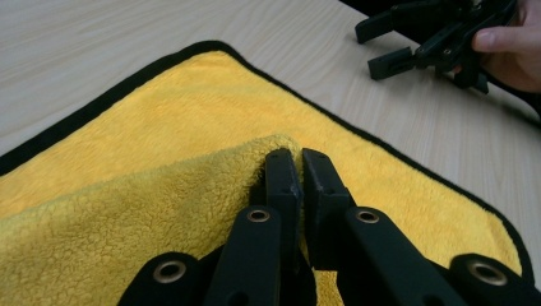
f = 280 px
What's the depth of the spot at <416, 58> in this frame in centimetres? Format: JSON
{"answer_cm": 26.3}
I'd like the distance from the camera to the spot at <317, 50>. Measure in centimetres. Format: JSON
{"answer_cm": 30.3}
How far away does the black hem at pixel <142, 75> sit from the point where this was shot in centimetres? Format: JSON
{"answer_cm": 20.4}
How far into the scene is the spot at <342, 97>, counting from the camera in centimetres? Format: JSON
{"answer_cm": 26.1}
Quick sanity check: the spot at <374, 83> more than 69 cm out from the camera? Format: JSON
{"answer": false}
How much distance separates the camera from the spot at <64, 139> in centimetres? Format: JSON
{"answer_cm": 15.9}
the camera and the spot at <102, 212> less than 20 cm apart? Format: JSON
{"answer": true}
